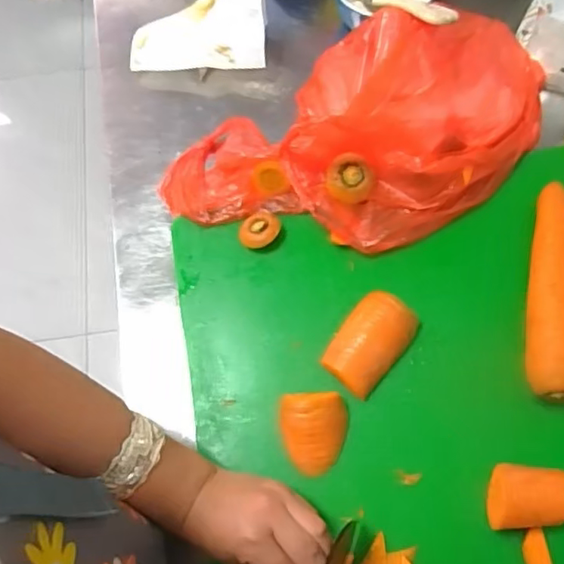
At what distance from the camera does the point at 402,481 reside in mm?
433

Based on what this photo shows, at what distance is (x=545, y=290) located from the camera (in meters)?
0.437

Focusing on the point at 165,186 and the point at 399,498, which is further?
the point at 165,186

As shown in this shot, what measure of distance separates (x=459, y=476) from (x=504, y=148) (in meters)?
0.296

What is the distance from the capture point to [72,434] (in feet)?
1.134

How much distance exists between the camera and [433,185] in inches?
20.30

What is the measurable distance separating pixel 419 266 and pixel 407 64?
18.8 cm

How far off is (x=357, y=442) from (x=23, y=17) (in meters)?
1.784

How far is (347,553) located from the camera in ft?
1.324

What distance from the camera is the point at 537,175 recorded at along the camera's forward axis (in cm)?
51.5

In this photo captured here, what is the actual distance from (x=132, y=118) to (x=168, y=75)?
60 mm

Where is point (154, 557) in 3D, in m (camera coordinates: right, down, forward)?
(-0.088, 0.190, 0.378)

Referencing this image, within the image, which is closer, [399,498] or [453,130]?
[399,498]

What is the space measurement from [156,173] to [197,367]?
8.04 inches

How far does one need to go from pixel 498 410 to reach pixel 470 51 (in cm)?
32.9

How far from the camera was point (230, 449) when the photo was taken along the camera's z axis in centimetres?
45.7

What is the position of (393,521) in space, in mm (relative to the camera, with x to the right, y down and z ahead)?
(88, 189, 419)

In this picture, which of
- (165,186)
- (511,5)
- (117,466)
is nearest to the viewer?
(117,466)

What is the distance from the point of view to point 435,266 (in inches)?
19.84

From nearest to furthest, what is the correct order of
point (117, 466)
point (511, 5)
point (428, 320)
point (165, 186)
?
point (117, 466) → point (428, 320) → point (165, 186) → point (511, 5)

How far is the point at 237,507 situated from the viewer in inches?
14.99

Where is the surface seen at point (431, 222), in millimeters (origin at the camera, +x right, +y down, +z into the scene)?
(136, -53, 504)

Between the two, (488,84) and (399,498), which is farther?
(488,84)
